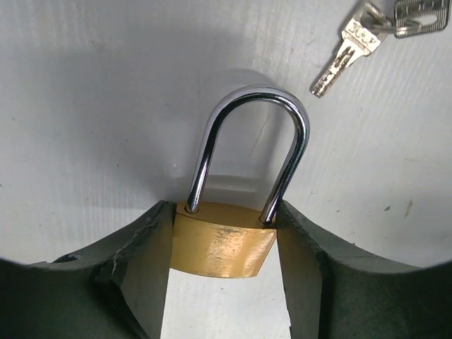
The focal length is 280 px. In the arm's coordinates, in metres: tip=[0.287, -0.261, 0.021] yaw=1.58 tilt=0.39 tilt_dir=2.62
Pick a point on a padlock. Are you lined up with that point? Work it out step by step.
Padlock: pixel (222, 240)
Where the gripper would land: (226, 205)
Error right in the picture ≈ -0.006 m
Error up in the picture ≈ -0.003 m
Picture right, in the arm's axes = (cos(yaw), sin(yaw)) = (cos(1.58), sin(1.58)) = (-0.009, 1.000)
Picture up, in the arm's axes = (-sin(yaw), cos(yaw)) = (-1.000, -0.009)
Move = error right * picture right + error up * picture up = -0.006 * (-0.009, 1.000) + (-0.003) * (-1.000, -0.009) = (0.003, -0.006) m
New position = tip + move = (0.287, -0.261) + (0.003, -0.006) = (0.290, -0.267) m
Distance to move = sqrt(0.003^2 + (-0.006)^2) = 0.007 m
Lined up (within 0.02 m)? 0.007 < 0.02, so yes
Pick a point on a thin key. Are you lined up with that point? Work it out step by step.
Thin key: pixel (360, 42)
Where the gripper would land: (226, 205)
Error right in the picture ≈ 0.059 m
Error up in the picture ≈ 0.079 m
Picture right, in the arm's axes = (cos(yaw), sin(yaw)) = (cos(1.58), sin(1.58)) = (-0.009, 1.000)
Picture up, in the arm's axes = (-sin(yaw), cos(yaw)) = (-1.000, -0.009)
Move = error right * picture right + error up * picture up = 0.059 * (-0.009, 1.000) + 0.079 * (-1.000, -0.009) = (-0.080, 0.058) m
New position = tip + move = (0.287, -0.261) + (-0.080, 0.058) = (0.207, -0.203) m
Distance to move = sqrt((-0.080)^2 + 0.058^2) = 0.099 m
Lined up (within 0.02 m)? 0.099 >= 0.02, so no
